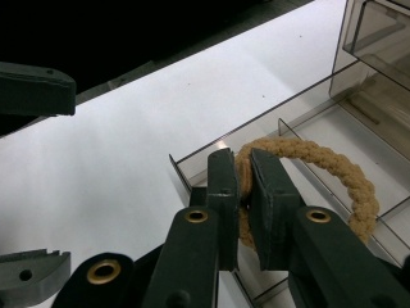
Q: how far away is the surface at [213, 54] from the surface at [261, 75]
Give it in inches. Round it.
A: roughly 2 inches
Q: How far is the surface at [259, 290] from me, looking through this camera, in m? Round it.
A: roughly 0.13 meters
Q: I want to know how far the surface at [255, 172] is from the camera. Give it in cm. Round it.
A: roughly 8 centimeters
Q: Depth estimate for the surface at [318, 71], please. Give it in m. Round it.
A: roughly 0.20 meters
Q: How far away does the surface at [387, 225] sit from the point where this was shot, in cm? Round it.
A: roughly 13 centimeters
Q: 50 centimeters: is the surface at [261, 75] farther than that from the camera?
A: no
